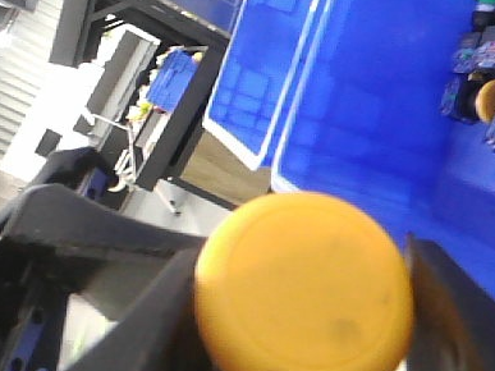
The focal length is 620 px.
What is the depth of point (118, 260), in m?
0.179
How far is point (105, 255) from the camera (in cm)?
18.0
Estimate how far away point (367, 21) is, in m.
0.571
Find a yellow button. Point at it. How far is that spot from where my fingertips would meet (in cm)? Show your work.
Where the fingertips would meet: at (307, 291), depth ≈ 11.7 cm
Yellow button: at (303, 293), depth ≈ 9.9 cm
Forward = object depth - fingertip depth = 9.9 - 11.7 = -1.8 cm
Right of the fingertips ≈ -0.1 cm
Down from the fingertips ≈ -0.5 cm
Total distance = sqrt(forward^2 + right^2 + down^2) = sqrt((-1.8)^2 + (-0.1)^2 + (-0.5)^2) = 1.9 cm
